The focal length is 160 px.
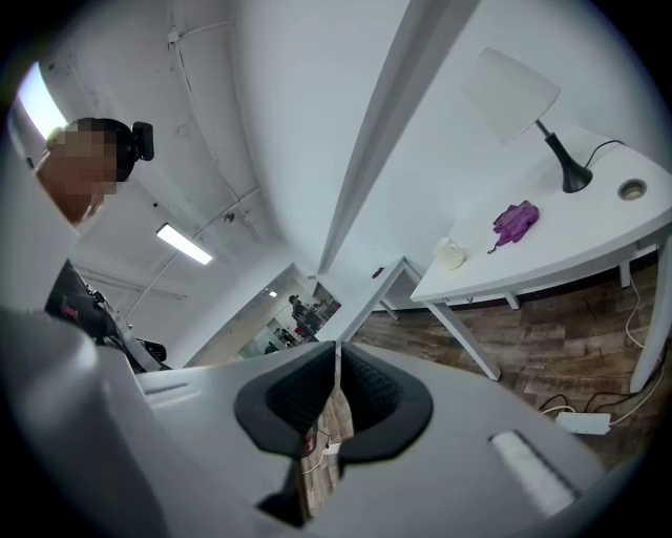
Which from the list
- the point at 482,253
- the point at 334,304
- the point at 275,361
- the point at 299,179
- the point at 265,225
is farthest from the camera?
the point at 334,304

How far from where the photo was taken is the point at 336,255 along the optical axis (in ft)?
7.968

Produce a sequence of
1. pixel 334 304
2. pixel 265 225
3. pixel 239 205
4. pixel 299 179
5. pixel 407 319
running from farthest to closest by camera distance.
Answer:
pixel 334 304
pixel 265 225
pixel 239 205
pixel 407 319
pixel 299 179

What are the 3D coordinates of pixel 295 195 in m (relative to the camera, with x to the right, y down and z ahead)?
(-0.489, -0.794, 1.715)

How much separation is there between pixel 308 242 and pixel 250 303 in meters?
2.131

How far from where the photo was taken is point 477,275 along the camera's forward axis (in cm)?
34.3

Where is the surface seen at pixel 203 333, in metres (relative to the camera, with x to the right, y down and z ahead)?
(-3.057, 1.565, 2.790)

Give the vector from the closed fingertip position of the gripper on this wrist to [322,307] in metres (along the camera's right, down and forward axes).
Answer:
(-0.377, 1.034, 3.842)

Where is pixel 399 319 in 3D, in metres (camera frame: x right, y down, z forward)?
(0.844, 0.758, 2.029)

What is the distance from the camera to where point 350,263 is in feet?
7.357

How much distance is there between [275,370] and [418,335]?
1774mm

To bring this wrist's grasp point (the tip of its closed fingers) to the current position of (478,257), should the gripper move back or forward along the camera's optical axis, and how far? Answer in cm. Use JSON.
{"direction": "forward", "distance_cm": 28.1}

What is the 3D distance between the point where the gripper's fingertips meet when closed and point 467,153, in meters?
0.902

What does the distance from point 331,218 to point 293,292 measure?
3362 mm

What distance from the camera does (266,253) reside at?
362.9 centimetres

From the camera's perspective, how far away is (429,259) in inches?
44.37

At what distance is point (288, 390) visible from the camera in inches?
2.49

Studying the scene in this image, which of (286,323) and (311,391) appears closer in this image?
(311,391)

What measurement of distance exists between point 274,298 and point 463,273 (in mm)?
4516

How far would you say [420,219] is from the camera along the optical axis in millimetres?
968

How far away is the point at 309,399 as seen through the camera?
76 millimetres

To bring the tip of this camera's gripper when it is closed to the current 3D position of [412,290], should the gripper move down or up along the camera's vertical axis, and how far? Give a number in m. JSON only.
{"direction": "down", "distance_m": 0.214}

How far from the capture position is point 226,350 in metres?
3.619

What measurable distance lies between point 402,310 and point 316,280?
2.178 m

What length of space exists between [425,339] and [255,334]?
4226mm

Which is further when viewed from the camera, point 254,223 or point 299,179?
point 254,223

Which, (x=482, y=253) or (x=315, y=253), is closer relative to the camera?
(x=482, y=253)
